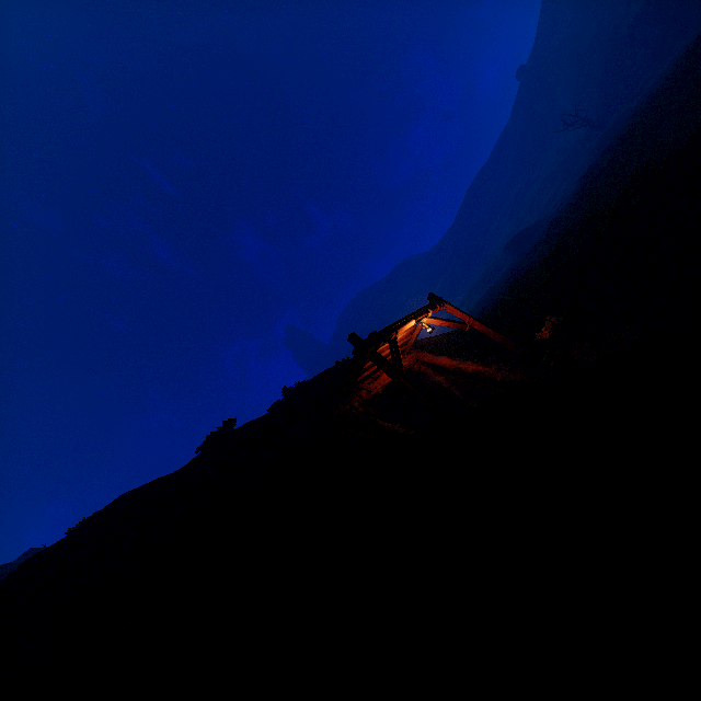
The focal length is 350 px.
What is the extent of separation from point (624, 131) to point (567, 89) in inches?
1699

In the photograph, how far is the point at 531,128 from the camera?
7869cm

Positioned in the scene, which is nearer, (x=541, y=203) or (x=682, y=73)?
(x=682, y=73)

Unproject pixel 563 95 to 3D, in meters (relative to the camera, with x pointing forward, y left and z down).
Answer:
(62.19, -37.80, -45.18)

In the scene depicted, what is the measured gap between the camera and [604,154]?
32281 millimetres

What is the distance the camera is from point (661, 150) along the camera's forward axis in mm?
18094

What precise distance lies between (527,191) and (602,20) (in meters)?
28.6

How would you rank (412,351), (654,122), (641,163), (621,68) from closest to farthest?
(412,351)
(641,163)
(654,122)
(621,68)

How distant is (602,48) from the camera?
49.5m

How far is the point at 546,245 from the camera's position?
2809 cm

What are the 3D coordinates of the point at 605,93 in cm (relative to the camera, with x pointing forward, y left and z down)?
(4919, -3574, -3605)

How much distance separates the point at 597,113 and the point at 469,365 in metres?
61.7

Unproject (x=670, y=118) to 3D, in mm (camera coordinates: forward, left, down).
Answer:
(19031, -17396, -12578)

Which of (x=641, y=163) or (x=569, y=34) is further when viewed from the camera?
(x=569, y=34)

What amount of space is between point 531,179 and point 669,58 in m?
40.3

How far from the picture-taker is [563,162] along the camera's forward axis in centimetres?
5862

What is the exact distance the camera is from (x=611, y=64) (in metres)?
46.7

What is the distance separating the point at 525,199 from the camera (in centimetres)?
7375

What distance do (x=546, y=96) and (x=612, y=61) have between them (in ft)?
88.6

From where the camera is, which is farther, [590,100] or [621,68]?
[590,100]

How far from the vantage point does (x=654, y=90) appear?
30797 mm

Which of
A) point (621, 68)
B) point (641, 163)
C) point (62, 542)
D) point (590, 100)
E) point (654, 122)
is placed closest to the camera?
point (62, 542)

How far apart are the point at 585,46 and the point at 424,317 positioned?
235ft
